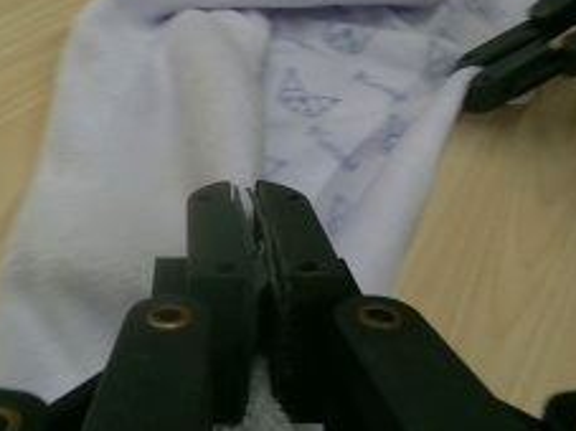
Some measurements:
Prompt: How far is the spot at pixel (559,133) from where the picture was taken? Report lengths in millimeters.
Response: 311 mm.

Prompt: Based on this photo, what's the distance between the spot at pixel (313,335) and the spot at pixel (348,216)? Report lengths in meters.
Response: 0.142 m.

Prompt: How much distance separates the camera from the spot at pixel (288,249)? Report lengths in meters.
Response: 0.088 m.

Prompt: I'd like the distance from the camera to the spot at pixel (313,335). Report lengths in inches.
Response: 3.2 in.

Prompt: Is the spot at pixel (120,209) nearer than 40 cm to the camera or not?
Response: Yes.

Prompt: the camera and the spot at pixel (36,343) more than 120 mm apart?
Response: Yes.

